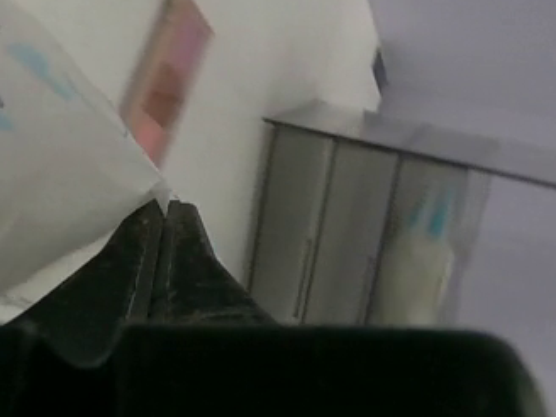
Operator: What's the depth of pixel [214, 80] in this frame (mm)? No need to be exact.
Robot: 433
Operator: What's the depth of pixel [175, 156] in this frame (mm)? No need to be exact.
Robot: 410
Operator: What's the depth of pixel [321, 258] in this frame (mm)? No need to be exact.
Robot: 562
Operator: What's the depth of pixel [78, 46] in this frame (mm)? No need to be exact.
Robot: 289
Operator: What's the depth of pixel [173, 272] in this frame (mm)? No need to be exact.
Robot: 99
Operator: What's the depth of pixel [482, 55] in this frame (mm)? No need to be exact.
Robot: 835
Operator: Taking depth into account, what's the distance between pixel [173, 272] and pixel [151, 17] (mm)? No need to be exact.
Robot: 268
